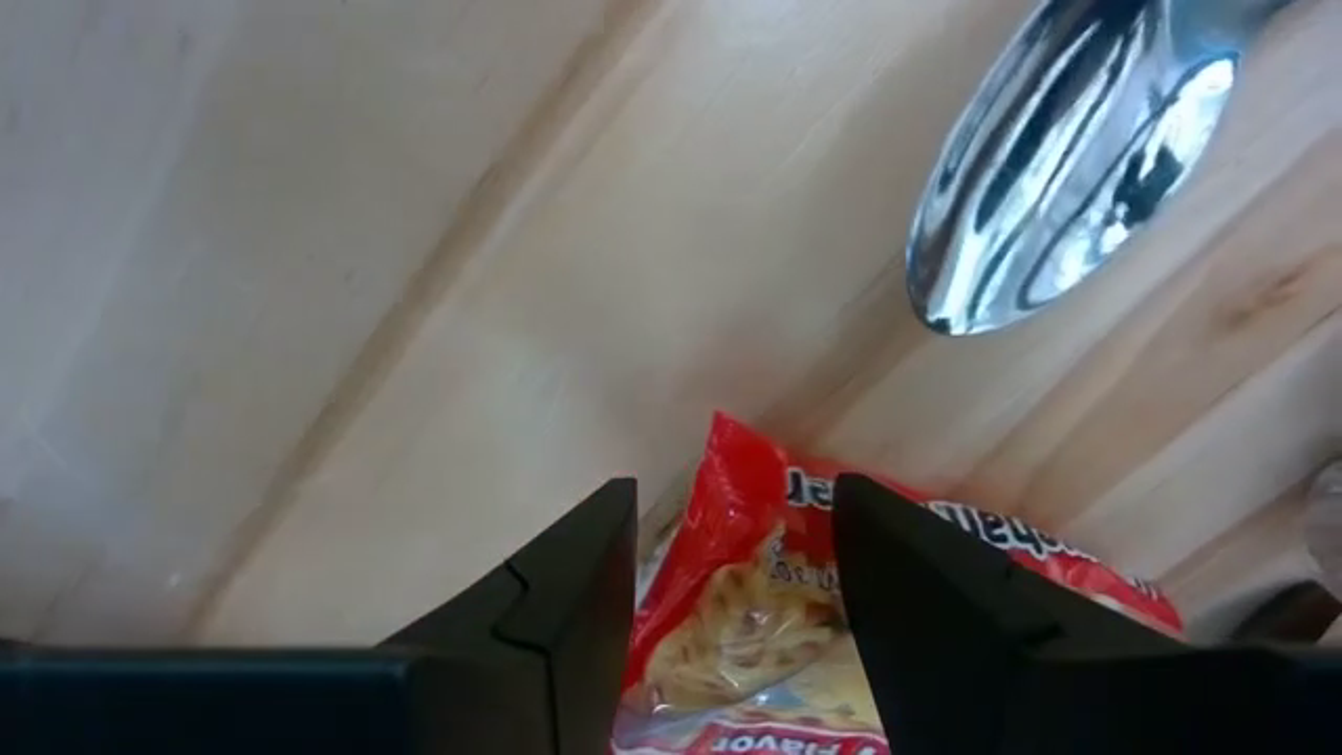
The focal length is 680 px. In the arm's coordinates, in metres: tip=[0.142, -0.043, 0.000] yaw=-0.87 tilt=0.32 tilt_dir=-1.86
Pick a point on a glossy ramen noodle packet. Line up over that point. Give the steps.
Glossy ramen noodle packet: at (743, 674)
Where the gripper would land: (739, 502)
Offset right in the image ≈ -0.005 m
Offset up in the image ≈ -0.013 m
Image right, in the arm's axes = (cos(yaw), sin(yaw)) = (cos(-0.87), sin(-0.87)) = (0.645, -0.764)
Image up, in the arm's axes = (-sin(yaw), cos(yaw)) = (0.764, 0.645)
Move = offset right × image right + offset up × image up = -0.005 × (0.645, -0.764) + (-0.013) × (0.764, 0.645) = (-0.013, -0.005) m
Goal = tip + move = (0.142, -0.043) + (-0.013, -0.005) = (0.129, -0.048) m
Distance to move = √((-0.013)² + (-0.005)²) = 0.014 m
Lined up already (within 0.02 m)? 0.014 < 0.02, so yes
